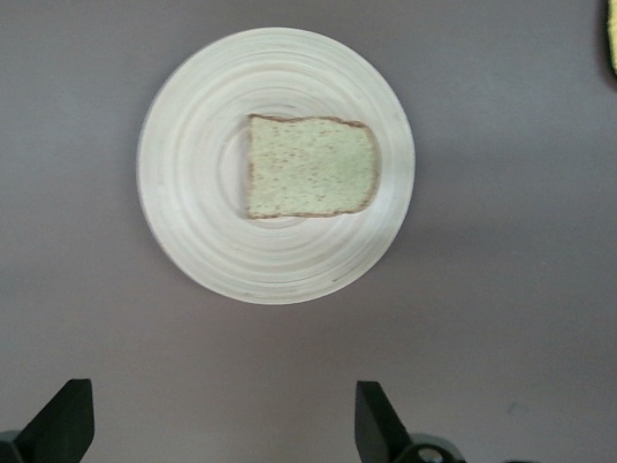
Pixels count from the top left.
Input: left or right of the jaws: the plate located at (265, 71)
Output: right
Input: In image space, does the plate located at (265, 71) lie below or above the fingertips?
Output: above
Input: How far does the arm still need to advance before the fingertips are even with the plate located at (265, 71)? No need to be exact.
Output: 34 cm
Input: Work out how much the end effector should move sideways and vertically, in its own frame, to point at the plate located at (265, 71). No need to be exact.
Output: right 2 cm, up 21 cm
